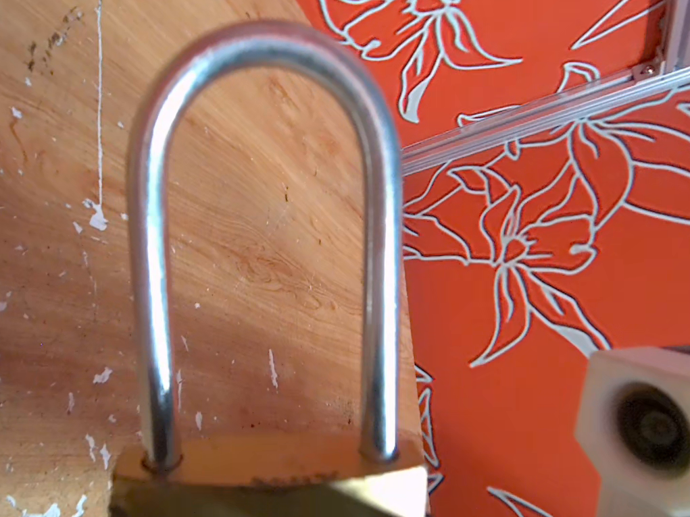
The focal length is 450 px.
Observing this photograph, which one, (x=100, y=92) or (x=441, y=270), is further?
(x=441, y=270)

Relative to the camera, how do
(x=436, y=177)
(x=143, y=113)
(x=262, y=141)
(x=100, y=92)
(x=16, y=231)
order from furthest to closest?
(x=436, y=177), (x=262, y=141), (x=100, y=92), (x=16, y=231), (x=143, y=113)

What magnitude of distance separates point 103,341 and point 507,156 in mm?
743

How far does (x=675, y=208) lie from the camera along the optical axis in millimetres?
697

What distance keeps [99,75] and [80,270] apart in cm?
11.0

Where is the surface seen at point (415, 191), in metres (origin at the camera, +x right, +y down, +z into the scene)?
(0.119, -0.112, 0.870)

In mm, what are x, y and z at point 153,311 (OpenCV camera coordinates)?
(-32, 8, 71)

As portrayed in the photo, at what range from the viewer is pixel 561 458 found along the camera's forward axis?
2.138ft

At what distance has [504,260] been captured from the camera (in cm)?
76.5

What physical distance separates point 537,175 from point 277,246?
542 millimetres

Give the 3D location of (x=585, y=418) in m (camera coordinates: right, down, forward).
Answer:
(0.066, 0.043, 0.140)

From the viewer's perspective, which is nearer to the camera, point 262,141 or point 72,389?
point 72,389

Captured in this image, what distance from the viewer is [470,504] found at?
67.5 centimetres

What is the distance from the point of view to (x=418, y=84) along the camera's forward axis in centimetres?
73.4

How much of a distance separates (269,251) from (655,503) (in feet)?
0.97

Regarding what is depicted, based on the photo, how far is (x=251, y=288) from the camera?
13.45 inches

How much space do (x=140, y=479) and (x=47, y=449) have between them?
14.3cm

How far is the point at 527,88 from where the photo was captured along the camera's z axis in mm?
769

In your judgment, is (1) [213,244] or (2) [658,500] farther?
(1) [213,244]

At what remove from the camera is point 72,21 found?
233 mm

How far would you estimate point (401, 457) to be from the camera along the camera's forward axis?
8.6 cm

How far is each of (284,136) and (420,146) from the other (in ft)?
1.51

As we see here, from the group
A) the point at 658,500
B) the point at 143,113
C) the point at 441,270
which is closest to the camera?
the point at 143,113
